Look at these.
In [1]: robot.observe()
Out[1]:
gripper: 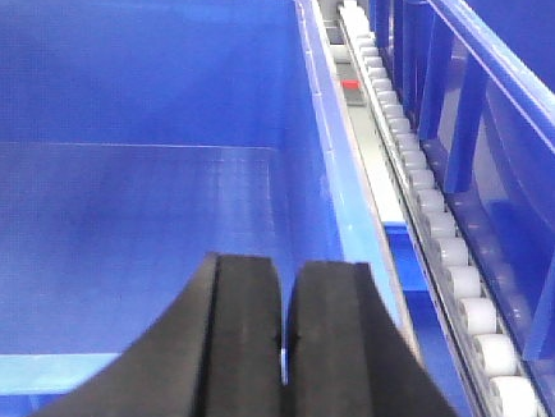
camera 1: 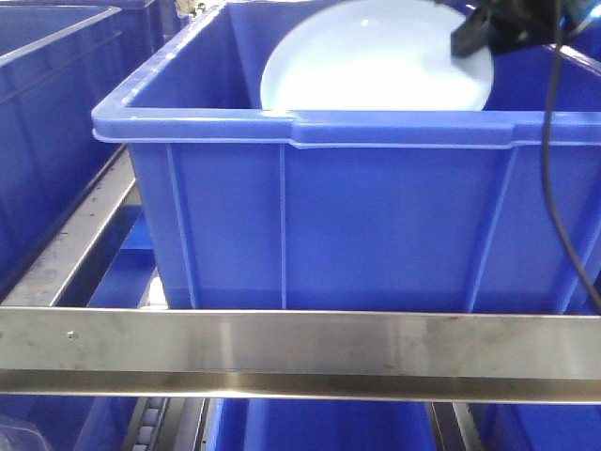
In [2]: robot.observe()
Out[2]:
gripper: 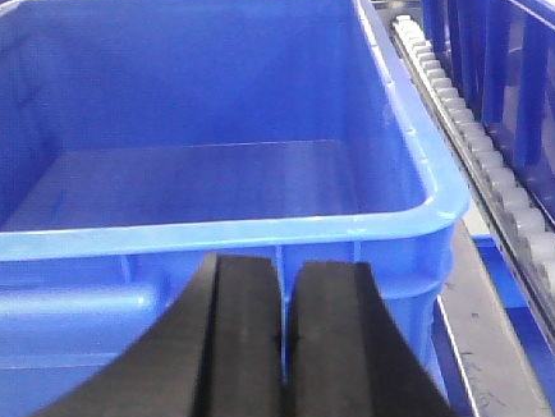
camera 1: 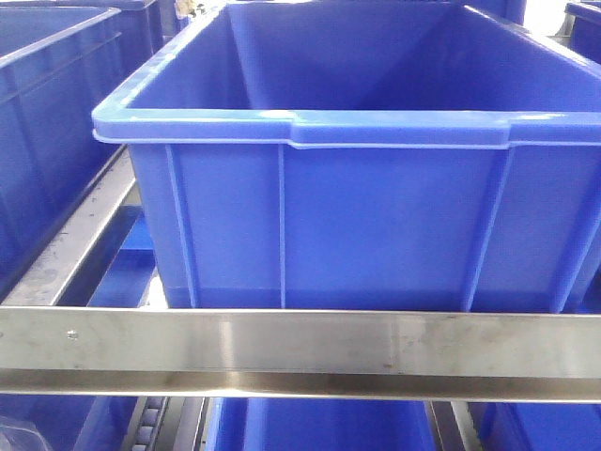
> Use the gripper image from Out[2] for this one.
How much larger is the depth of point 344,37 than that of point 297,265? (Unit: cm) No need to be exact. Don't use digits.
thirty-five centimetres
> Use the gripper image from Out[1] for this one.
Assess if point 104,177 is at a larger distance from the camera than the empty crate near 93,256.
yes
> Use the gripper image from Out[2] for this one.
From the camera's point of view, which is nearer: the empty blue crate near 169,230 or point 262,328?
point 262,328
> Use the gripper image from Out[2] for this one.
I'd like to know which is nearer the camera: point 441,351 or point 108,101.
point 441,351
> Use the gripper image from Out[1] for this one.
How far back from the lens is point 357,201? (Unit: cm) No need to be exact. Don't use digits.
twenty-nine centimetres
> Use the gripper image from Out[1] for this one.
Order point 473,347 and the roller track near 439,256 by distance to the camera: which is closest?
point 473,347
